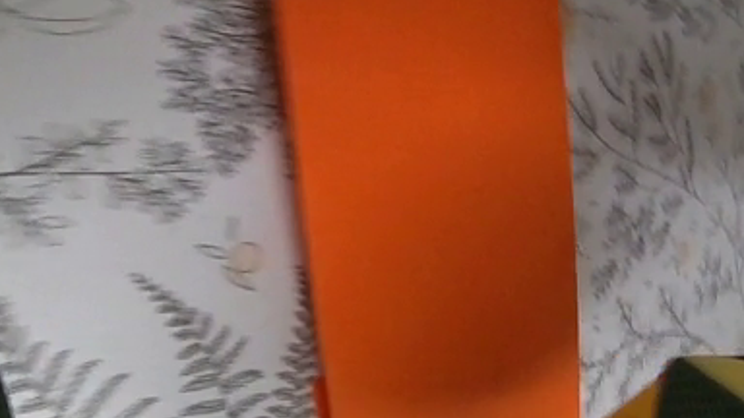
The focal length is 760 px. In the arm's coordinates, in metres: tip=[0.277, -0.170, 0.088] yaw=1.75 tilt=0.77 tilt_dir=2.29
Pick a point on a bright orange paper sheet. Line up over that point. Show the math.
Bright orange paper sheet: pixel (427, 235)
Spot straight below the gripper: (89, 269)
Error right in the image ≈ 0.087 m
Error up in the image ≈ -0.006 m, after correcting for the viewing angle (in raw pixels, the point is above the landing spot)
Image right, in the arm's axes = (cos(yaw), sin(yaw)) = (cos(1.75), sin(1.75)) = (-0.178, 0.984)
Image up, in the arm's axes = (-sin(yaw), cos(yaw)) = (-0.984, -0.178)
Move = error right × image right + error up × image up = 0.087 × (-0.178, 0.984) + (-0.006) × (-0.984, -0.178) = (-0.010, 0.087) m
Goal = tip + move = (0.277, -0.170) + (-0.010, 0.087) = (0.267, -0.083) m
Length of the move = √((-0.010)² + 0.087²) = 0.088 m
Lined up before the move (within 0.02 m)? 0.088 ≥ 0.02, so no
